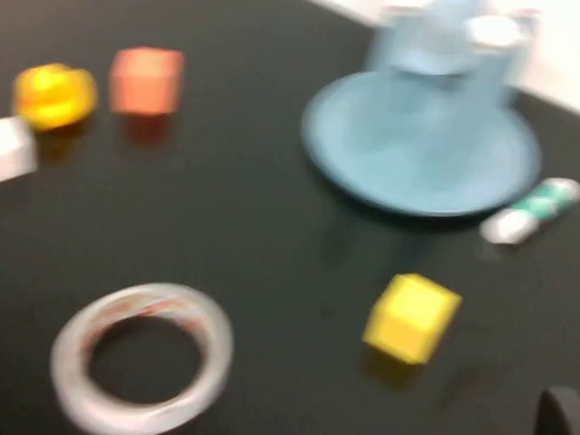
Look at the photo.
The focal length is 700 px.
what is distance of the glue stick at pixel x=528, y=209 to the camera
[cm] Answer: Maybe 51.0 cm.
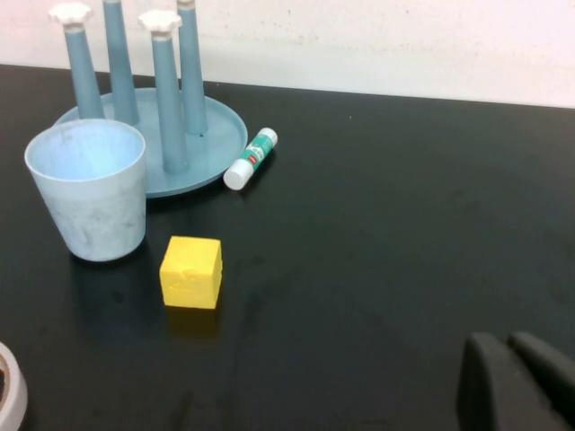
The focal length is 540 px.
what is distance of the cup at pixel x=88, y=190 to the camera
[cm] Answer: Maybe 34.3 cm.
